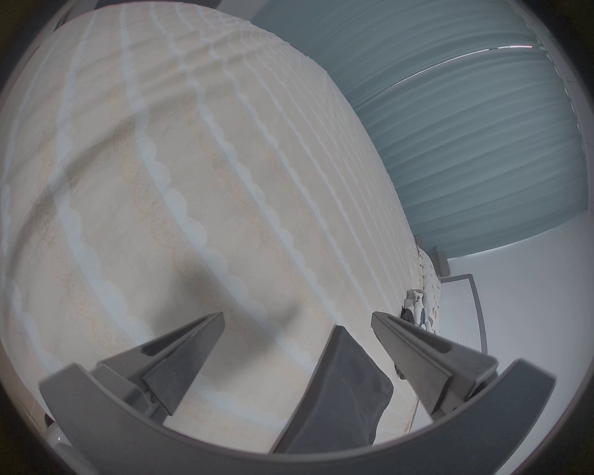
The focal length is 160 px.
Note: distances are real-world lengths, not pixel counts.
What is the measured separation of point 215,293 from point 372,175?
2.113 feet

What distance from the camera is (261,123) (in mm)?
196

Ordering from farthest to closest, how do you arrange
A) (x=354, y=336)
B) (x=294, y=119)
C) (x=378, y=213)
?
(x=378, y=213) → (x=294, y=119) → (x=354, y=336)

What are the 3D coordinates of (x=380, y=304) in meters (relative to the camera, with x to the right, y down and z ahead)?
(0.195, 0.154, 0.331)

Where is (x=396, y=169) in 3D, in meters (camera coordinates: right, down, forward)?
(0.859, -0.589, 1.179)

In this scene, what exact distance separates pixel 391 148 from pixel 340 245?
134.6cm

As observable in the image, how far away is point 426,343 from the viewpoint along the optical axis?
4.6 cm

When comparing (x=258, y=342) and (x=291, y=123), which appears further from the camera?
(x=291, y=123)

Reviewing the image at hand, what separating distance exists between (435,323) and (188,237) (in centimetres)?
116.4

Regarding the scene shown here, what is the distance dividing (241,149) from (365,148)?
0.68 meters

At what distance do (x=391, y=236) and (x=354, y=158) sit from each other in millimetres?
308

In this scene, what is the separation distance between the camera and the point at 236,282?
0.422 ft

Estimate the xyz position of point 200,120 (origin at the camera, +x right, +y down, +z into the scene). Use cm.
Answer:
(-10.2, -12.4, 13.1)

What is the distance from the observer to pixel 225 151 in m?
0.15

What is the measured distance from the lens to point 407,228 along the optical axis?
3.055 ft

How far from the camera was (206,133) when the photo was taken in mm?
135

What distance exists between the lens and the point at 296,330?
15.8 centimetres

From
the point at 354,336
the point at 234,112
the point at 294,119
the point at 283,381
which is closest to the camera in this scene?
the point at 283,381

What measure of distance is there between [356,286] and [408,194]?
1.40m

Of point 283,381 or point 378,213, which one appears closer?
point 283,381

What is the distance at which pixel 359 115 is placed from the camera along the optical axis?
3.553 feet

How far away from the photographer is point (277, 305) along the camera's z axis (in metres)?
0.15

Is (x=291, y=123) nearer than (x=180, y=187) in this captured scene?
No
